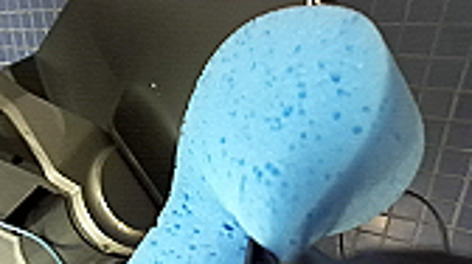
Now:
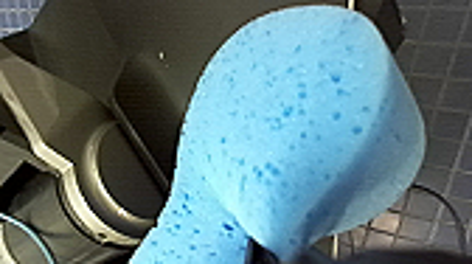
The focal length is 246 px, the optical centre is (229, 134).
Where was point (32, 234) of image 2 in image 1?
[46, 246]
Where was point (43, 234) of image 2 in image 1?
[56, 245]
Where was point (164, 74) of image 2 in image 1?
[156, 101]
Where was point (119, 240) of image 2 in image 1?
[120, 250]
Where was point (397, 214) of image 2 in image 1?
[385, 217]
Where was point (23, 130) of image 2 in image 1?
[38, 160]
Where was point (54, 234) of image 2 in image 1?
[65, 246]
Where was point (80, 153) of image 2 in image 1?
[85, 175]
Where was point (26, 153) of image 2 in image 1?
[40, 178]
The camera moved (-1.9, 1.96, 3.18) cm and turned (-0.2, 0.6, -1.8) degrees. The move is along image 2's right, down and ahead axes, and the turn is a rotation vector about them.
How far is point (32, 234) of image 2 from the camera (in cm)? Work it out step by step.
In image 1: (46, 246)
Lens distortion: small
With the camera's turn undone = (46, 246) rotated by (0.2, -0.6, 1.8) degrees = (39, 240)
Disparity in x = 39 − 32 = 7 px, too small to triangulate
Estimated depth ≈ 21.7 cm
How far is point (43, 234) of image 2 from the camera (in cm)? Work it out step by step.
In image 1: (56, 245)
Lens distortion: small
With the camera's turn undone = (56, 245) rotated by (0.2, -0.6, 1.8) degrees = (49, 239)
Disparity in x = 49 − 43 = 6 px, too small to triangulate
Estimated depth ≈ 21.4 cm
